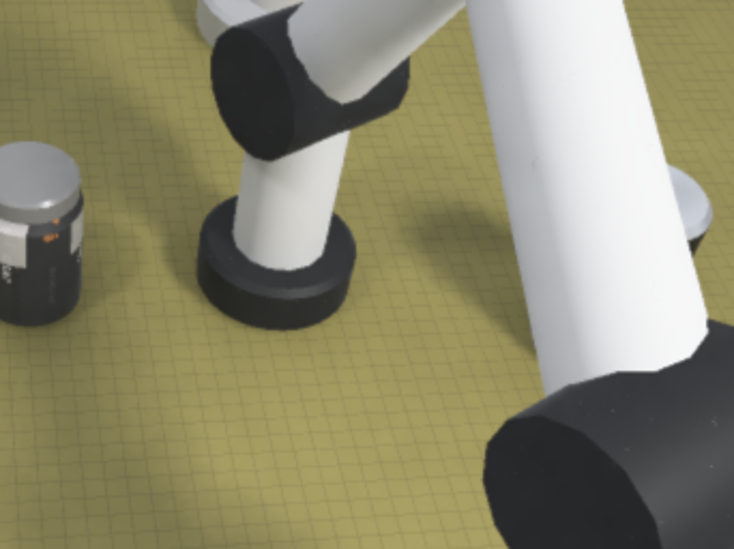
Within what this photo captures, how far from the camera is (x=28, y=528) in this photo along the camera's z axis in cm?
64.9

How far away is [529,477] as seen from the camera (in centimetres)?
41.6

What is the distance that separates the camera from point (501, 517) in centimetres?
43.5

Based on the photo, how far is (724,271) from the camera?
0.890 m

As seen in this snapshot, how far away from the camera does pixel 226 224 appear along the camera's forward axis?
0.787m

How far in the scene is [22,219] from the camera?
684mm
